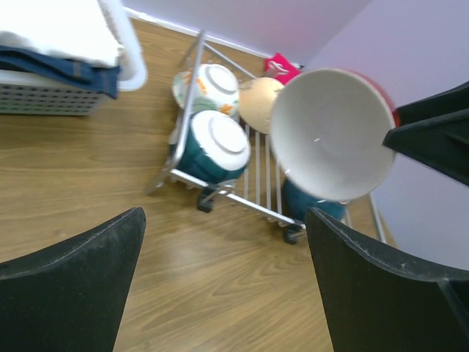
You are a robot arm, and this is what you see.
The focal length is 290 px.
Q1. left or right for the dish rack near (256,191)
A1. It's right for the dish rack near (256,191).

Q2. If the hand keeps moving straight where it points, how far until the fingertips are level with the dish rack near (256,191)? Answer in cm.
A2. Roughly 23.5 centimeters.

